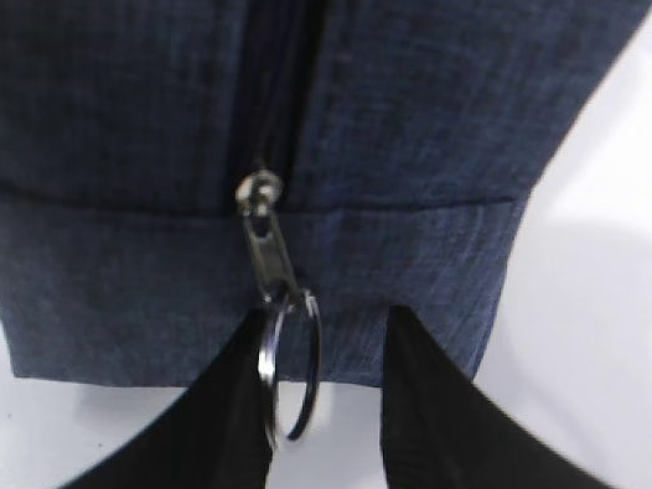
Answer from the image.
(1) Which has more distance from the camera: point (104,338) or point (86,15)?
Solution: point (104,338)
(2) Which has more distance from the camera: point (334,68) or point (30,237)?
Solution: point (30,237)
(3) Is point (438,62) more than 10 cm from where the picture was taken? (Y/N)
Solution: N
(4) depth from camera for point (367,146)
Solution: 9.2 cm
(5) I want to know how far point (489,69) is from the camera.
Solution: 8.5 cm
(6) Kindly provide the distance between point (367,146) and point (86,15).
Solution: 4.2 cm
